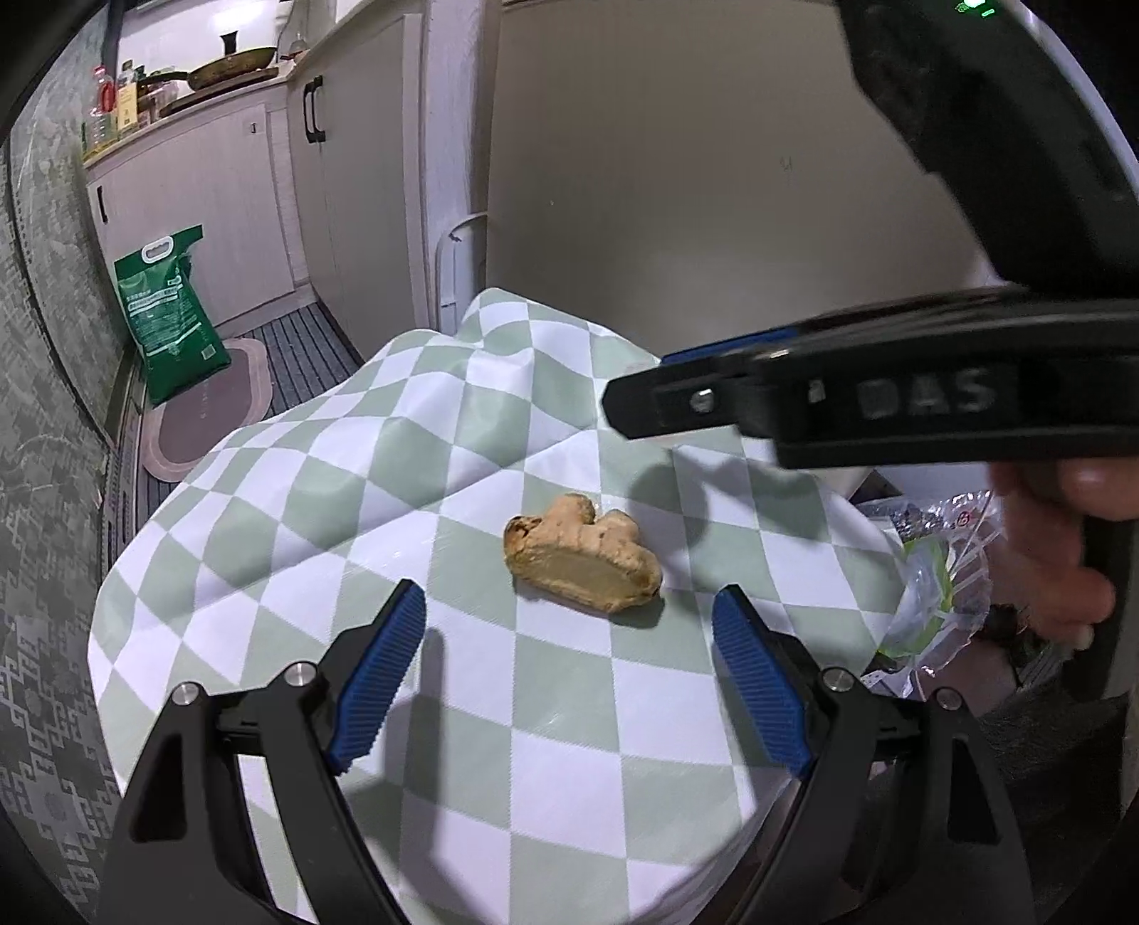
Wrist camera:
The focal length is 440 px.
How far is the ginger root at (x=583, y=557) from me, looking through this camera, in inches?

4.9 inches

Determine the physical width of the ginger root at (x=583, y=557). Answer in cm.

2.7 centimeters

